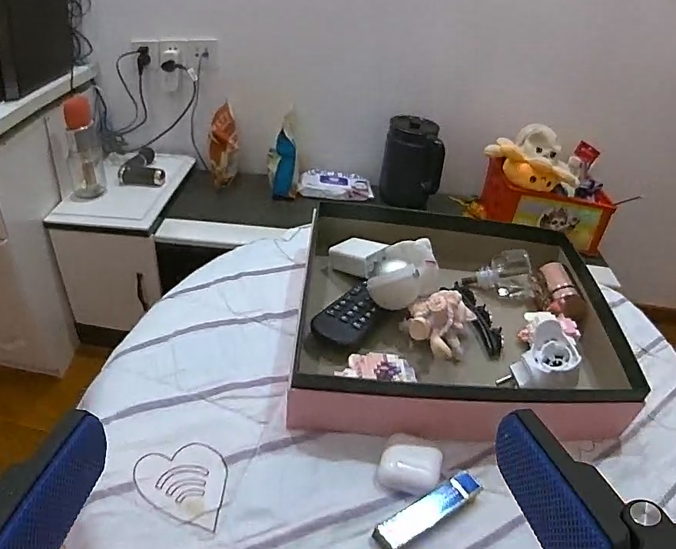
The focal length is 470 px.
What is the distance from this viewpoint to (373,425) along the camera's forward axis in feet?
1.048

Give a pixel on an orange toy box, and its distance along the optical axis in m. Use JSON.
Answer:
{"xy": [547, 214], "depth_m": 1.112}

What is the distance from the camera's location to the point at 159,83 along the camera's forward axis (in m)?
1.161

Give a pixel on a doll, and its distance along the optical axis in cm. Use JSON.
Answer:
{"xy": [443, 319], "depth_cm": 36.6}

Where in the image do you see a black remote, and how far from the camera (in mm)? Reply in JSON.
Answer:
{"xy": [347, 314], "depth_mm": 395}

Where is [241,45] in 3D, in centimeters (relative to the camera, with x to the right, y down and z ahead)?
(-24.2, -59.9, 111.8)

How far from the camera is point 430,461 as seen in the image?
11.61 inches

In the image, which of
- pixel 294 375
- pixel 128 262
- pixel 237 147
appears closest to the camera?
pixel 294 375

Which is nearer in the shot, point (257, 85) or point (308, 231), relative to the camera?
point (308, 231)

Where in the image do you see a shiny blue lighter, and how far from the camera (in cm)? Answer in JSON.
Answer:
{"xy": [428, 514], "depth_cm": 27.1}

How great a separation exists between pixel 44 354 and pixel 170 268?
1.467 feet

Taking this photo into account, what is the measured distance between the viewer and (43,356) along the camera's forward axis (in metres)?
1.089

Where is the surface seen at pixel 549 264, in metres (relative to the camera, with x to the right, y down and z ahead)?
(0.217, -0.010, 0.451)

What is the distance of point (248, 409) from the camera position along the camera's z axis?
1.088 feet

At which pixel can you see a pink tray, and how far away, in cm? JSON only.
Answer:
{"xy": [462, 415], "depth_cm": 31.1}

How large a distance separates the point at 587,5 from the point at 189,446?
4.423ft

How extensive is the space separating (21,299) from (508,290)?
1059mm

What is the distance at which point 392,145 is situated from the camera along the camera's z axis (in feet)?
3.807

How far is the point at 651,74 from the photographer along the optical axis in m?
1.085

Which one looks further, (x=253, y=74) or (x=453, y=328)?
(x=253, y=74)

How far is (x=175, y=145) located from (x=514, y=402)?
122.7cm

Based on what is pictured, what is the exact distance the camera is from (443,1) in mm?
1038

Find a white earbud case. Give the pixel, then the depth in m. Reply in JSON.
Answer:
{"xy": [410, 465], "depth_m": 0.291}
